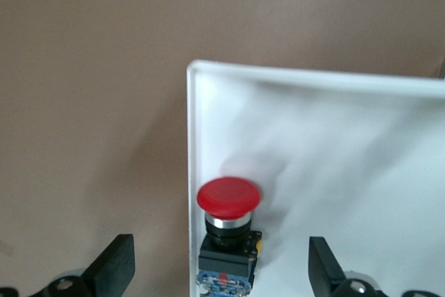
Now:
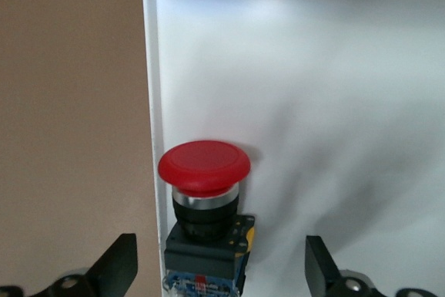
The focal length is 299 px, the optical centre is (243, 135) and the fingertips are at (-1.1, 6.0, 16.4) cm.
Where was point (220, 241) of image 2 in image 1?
[238, 250]
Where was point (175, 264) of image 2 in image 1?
[205, 265]
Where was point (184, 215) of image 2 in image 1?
[214, 232]
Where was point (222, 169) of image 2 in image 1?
[241, 200]
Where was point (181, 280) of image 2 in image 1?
[209, 277]
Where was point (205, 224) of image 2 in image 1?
[229, 238]
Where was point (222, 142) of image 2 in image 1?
[242, 180]
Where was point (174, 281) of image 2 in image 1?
[204, 278]
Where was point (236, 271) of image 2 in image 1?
[249, 271]
